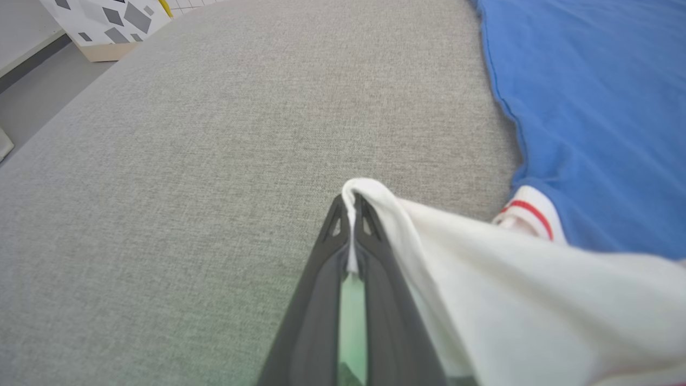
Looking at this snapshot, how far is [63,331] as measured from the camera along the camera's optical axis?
0.362ft

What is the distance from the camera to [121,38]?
98.1 centimetres

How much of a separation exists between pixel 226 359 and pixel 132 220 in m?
0.09

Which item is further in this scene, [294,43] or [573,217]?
[294,43]

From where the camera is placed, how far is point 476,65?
0.16 meters

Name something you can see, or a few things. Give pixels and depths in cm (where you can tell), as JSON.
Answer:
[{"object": "patterned white box", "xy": [104, 19], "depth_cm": 91.6}, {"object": "white sleeve", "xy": [510, 290]}]

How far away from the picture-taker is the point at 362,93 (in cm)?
16.1

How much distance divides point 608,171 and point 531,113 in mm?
42

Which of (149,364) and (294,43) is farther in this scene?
(294,43)

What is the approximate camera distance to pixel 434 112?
144 mm

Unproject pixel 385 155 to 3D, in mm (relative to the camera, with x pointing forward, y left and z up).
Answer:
(134, -21, 19)

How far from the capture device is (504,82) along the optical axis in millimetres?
149

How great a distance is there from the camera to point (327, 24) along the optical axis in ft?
0.73

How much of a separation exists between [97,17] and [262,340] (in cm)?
142.6

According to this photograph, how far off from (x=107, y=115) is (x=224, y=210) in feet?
0.52

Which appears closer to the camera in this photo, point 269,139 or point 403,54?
point 269,139

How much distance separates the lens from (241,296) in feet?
0.36

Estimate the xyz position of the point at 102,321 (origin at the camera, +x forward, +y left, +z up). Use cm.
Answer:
(11.0, 10.6, -5.7)
